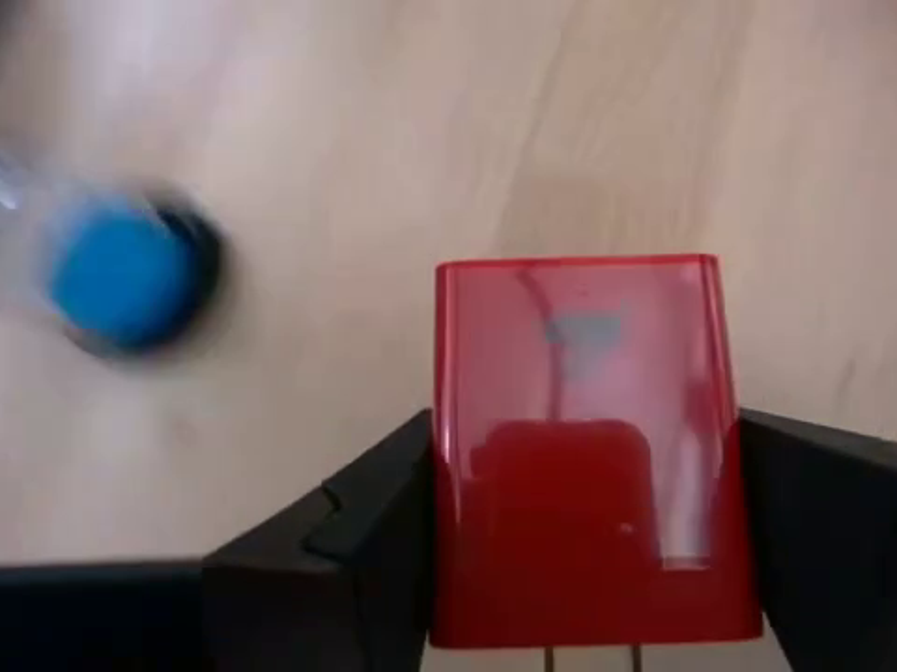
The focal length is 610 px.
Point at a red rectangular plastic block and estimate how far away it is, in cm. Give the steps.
Location: (595, 547)
Endpoints: (439, 455), (738, 447)
Apparent span = sqrt((738 - 439)**2 + (455 - 447)**2) = 299 px
Real span ~ 4.3 cm
Distance = focal length * real span / apparent span = 610 * 4.3 / 299 = 8.8 cm
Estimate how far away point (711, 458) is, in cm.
8.6
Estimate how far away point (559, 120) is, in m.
0.166
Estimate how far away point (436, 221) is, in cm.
16.4
